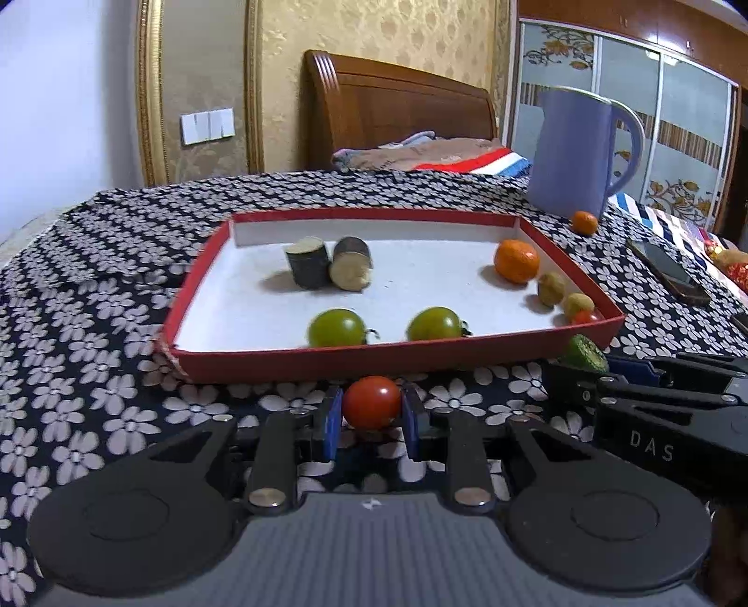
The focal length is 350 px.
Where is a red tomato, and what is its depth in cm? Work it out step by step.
Location: (373, 403)
Opposite edges: (372, 376), (372, 432)
Span in pixels = 432 - 376 = 56 px
Physical span ≈ 2.3 cm
Distance = focal length × physical span / span in pixels = 350 × 2.3 / 56 = 14.4 cm
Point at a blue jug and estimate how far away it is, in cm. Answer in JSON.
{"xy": [573, 154], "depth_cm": 47.6}
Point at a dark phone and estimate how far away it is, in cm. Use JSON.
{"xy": [669, 273], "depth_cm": 35.3}
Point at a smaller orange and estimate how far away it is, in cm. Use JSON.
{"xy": [585, 223], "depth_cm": 44.9}
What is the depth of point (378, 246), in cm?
34.9
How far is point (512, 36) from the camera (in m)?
2.28
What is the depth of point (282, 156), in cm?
116.5
